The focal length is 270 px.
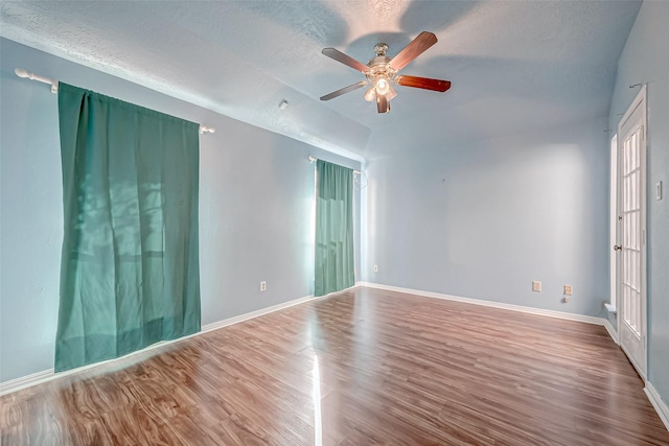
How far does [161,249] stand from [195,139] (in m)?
1.15

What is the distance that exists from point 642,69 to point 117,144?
4001 millimetres

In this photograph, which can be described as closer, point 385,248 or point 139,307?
point 139,307

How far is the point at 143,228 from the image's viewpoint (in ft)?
7.89

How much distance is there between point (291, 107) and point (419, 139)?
2075mm

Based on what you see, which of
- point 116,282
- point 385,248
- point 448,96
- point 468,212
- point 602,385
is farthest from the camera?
point 385,248

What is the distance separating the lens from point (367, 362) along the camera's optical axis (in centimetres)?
221

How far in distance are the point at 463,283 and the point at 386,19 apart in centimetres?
349

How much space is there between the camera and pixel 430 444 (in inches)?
54.4

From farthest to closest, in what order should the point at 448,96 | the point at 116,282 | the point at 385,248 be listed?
1. the point at 385,248
2. the point at 448,96
3. the point at 116,282

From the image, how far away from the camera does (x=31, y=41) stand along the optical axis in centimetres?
193

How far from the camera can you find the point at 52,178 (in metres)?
2.02

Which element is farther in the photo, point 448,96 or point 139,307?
point 448,96

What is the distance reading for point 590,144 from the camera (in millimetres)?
3166

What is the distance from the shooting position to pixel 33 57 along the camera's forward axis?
1952 mm

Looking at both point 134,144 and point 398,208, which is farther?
point 398,208

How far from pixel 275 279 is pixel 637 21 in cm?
404

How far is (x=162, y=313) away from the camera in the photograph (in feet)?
8.23

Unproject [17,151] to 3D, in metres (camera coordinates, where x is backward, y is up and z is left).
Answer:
(-1.88, 0.50, 2.22)

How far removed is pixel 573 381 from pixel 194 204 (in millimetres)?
3507

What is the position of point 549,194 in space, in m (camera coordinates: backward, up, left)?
(-3.41, 0.36, -2.73)

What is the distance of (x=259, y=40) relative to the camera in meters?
2.20

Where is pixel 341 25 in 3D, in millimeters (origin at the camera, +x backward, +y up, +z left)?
(-2016, 1483, -51)
